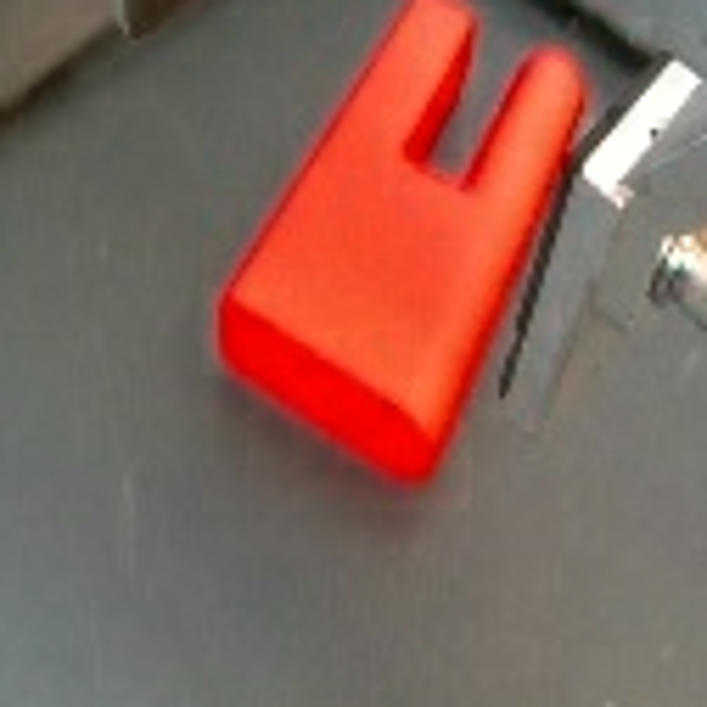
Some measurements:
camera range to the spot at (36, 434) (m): 0.186
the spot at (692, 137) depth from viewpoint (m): 0.101
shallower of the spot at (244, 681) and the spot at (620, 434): spot at (244, 681)
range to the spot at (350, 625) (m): 0.175
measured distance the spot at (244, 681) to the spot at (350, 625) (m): 0.023
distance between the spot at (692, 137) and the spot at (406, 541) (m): 0.100
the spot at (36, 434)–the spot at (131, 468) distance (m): 0.022
